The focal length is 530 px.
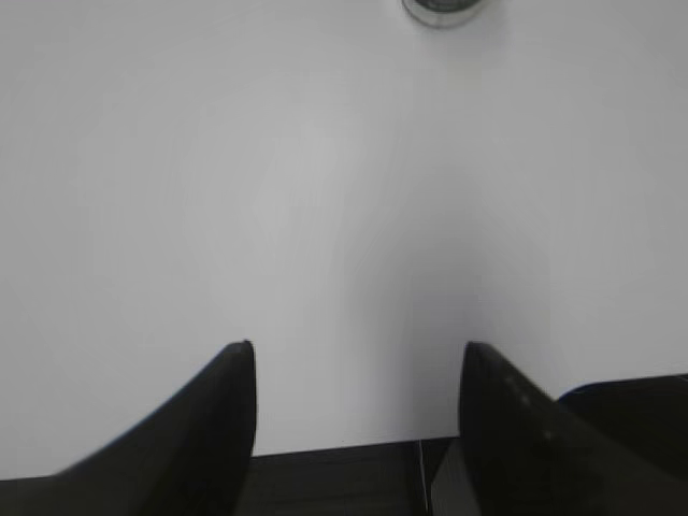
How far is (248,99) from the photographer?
0.350 meters

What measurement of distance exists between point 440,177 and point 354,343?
0.391ft

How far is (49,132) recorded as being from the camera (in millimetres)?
355

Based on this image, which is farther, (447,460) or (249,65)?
(249,65)

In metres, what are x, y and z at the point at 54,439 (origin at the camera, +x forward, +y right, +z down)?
(0.338, -0.183, 0.126)

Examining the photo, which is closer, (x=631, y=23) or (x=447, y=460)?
(x=447, y=460)

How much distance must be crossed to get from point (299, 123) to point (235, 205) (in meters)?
0.068

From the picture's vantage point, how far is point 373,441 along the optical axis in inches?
12.91

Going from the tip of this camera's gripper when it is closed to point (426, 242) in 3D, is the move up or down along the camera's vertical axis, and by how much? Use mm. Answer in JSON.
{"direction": "up", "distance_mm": 34}

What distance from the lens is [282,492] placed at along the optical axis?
358mm

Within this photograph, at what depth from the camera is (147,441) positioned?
79 mm

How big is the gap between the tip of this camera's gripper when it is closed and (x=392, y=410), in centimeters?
22.2

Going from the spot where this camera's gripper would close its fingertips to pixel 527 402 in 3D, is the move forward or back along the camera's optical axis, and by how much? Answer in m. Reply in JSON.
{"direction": "back", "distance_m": 0.030}

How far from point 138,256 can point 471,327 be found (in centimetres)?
21.8

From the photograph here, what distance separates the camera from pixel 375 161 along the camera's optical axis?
1.124 feet

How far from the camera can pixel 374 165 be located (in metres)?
0.343

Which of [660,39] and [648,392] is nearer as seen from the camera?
[648,392]

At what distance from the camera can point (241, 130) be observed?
349 mm

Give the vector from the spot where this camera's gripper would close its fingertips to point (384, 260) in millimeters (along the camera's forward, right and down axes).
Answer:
(217, 23, -22)

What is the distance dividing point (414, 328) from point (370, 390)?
0.156 feet

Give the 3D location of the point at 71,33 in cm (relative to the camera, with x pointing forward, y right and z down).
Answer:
(35.9, -18.3, -13.9)

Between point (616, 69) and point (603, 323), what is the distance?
0.160m

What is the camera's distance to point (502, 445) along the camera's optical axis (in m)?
0.091

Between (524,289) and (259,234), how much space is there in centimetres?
17.1

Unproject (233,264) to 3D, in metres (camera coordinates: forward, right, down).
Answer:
(0.342, -0.071, 0.016)
